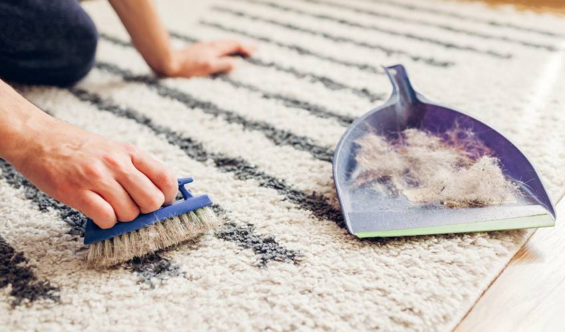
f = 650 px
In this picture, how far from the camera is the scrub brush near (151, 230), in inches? Close to 25 inches.
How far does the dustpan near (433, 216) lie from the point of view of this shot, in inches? About 25 inches.
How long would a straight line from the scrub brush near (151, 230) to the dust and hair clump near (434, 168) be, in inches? 12 inches
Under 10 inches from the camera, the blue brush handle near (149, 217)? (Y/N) N
